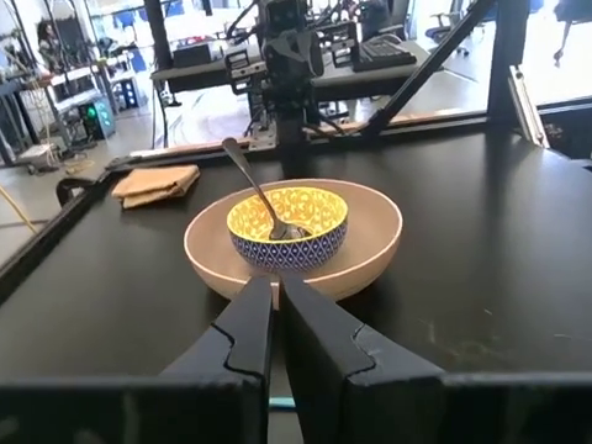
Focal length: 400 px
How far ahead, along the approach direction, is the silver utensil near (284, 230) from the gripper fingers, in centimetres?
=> 30
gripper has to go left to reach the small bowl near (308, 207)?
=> No.
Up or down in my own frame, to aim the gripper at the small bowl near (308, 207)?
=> down
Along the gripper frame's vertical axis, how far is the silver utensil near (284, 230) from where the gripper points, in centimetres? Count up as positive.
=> -9
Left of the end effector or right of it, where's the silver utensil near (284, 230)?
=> right
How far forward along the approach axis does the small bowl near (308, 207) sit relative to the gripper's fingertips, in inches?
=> 13
